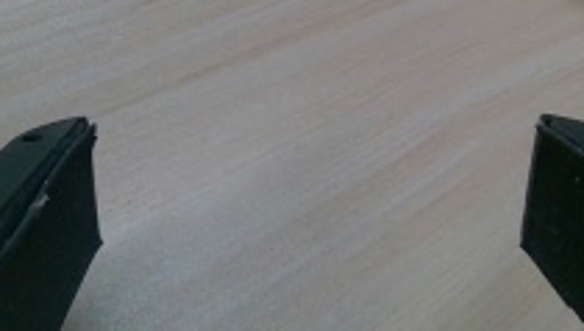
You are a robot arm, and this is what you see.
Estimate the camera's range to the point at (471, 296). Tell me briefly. 0.154 m or so.
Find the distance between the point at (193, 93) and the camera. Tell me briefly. Looks like 0.157 m.
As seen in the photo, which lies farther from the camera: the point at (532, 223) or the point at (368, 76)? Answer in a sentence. The point at (368, 76) is deeper.
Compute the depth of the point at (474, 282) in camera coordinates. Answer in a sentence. I'd estimate 0.156 m.
